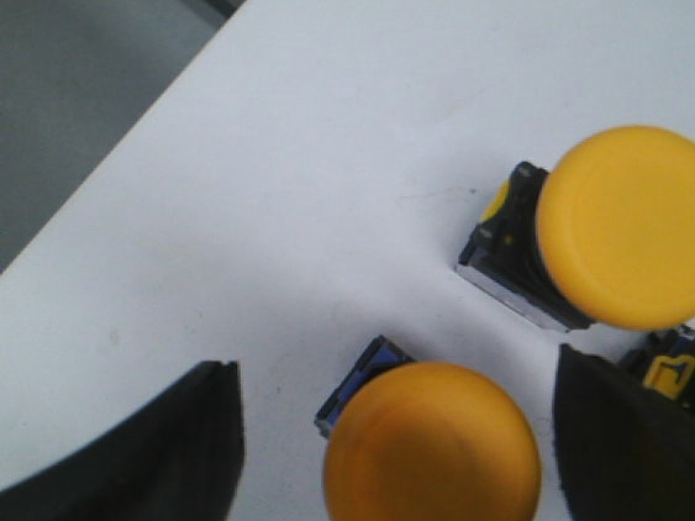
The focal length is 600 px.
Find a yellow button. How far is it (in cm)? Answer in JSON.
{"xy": [432, 472], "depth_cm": 10.6}
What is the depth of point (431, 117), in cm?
19.2
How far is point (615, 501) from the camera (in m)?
0.097
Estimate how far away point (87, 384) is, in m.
0.173
